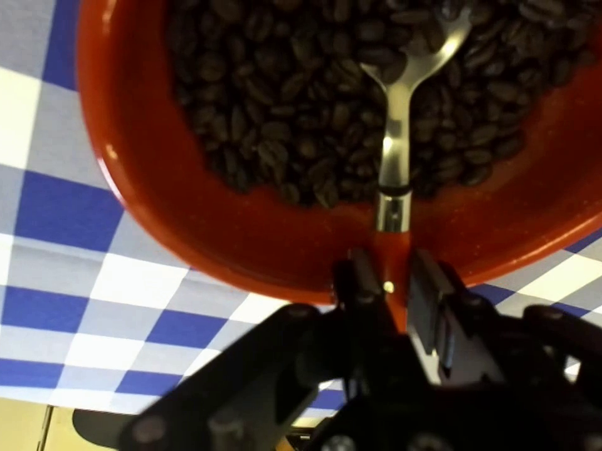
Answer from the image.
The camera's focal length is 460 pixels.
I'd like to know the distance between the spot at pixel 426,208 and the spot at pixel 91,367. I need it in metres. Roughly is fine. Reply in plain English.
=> Straight-line distance, the spot at pixel 426,208 to the spot at pixel 91,367: 0.26m.
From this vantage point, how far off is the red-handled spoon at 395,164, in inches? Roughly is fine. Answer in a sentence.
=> The range from the camera to the red-handled spoon at 395,164 is 6in.
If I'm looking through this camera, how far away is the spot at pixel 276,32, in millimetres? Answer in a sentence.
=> From the viewpoint of this photo, the spot at pixel 276,32 is 129mm away.
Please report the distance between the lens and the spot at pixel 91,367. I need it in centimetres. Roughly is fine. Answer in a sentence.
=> The camera sees the spot at pixel 91,367 at a depth of 32cm.
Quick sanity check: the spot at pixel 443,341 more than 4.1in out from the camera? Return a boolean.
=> True
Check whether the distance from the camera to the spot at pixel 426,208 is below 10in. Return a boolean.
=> True
